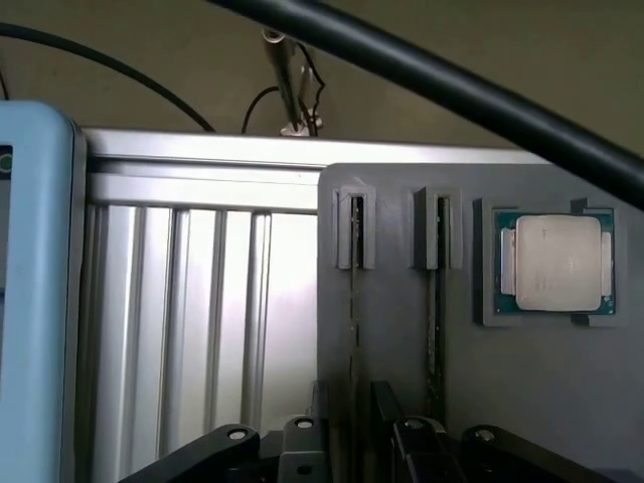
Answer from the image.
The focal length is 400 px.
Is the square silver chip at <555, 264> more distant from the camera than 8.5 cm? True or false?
True.
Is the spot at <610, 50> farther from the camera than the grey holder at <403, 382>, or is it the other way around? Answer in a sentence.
The spot at <610, 50> is farther.
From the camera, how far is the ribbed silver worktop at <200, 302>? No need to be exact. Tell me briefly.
Close to 19 cm.
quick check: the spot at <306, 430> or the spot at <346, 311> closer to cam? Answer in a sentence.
That would be the spot at <306, 430>.
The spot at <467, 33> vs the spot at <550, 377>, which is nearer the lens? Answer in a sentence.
The spot at <550, 377> is in front.
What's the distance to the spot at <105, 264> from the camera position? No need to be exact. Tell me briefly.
About 19 cm.
